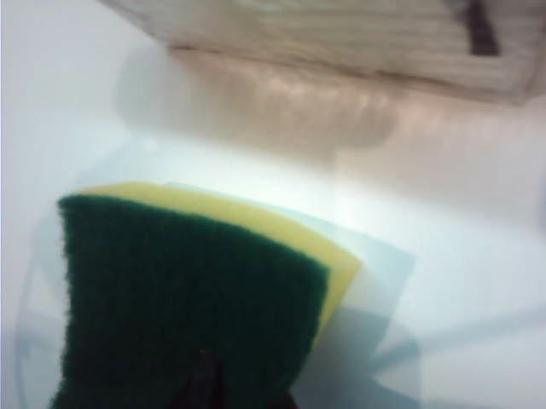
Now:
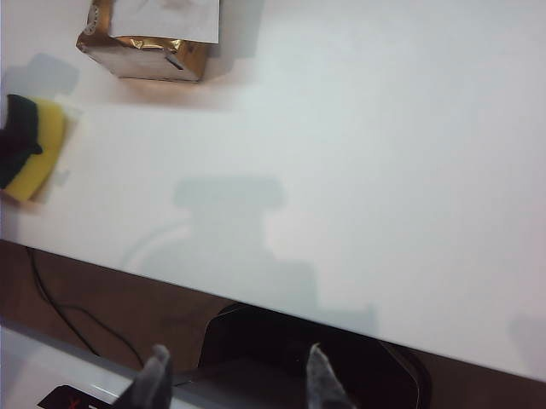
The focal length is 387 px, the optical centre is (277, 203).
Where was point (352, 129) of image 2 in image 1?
out of view
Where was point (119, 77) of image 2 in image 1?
[172, 48]
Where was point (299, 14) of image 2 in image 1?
out of view
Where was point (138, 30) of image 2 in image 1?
out of view
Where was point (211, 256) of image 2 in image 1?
out of view
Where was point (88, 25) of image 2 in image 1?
out of view
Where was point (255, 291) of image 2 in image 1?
out of view
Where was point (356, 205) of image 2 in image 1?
out of view
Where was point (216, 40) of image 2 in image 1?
out of view
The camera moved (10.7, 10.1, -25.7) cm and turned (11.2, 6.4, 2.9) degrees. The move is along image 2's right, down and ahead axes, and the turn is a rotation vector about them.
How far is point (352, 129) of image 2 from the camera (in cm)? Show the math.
In image 1: out of view, so can't triangulate
Estimated depth ≈ 29.0 cm
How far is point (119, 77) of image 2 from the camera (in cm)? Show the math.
In image 1: (172, 48)
Lens distortion: small
Corrected for the turn = (172, 48) rotated by (-11.2, -6.4, -2.9) degrees = (125, 133)
Disparity in y = 133 - 77 = 56 px
Pixels from centre = 133 - 203 = -70 px
Depth = (focal length × move down - pixels from centre × move ahead) / disparity = (387 × 10.1 - (-70) × (-25.7)) / 56 = (3908.7 - 1799) / 56 = 2109.7 / 56 = 37.7 cm
